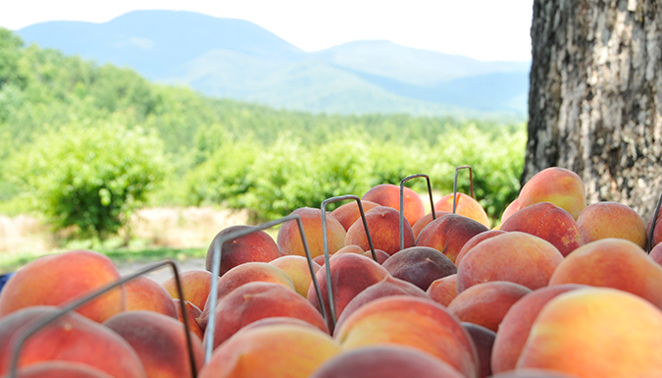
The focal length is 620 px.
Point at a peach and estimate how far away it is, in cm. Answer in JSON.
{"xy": [261, 308], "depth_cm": 41.8}
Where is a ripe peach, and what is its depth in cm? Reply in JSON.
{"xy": [509, 261], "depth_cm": 43.3}
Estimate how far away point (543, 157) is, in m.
0.639
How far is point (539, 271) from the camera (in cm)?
43.2
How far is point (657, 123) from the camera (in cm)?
59.2
